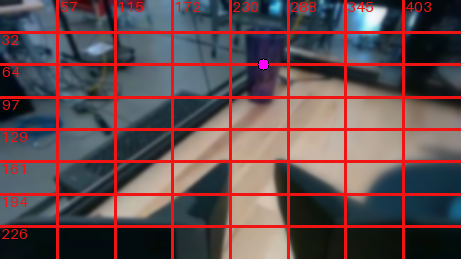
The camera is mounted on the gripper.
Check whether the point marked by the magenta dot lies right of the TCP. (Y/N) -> Y
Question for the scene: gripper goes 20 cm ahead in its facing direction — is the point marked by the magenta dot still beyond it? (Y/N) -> Y
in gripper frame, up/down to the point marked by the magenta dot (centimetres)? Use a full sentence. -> To line the gripper up with the point marked by the magenta dot in its own frame, it must move 2.1 cm up.
